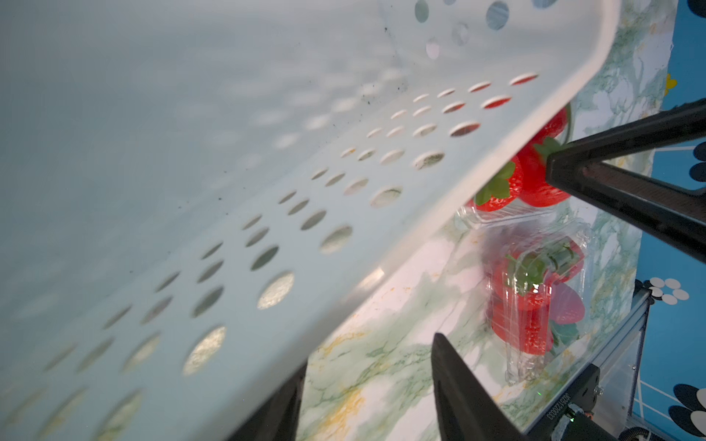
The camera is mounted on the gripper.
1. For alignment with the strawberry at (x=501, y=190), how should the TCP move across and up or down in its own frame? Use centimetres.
right 7.5 cm and up 3.5 cm
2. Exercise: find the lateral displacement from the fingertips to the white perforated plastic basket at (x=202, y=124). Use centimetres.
left 6.2 cm
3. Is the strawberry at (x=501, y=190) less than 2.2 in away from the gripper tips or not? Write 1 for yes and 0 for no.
0
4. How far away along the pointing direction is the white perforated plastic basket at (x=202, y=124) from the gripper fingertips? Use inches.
1.4 in
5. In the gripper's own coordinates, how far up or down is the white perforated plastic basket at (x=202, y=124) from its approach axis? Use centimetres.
up 7.2 cm
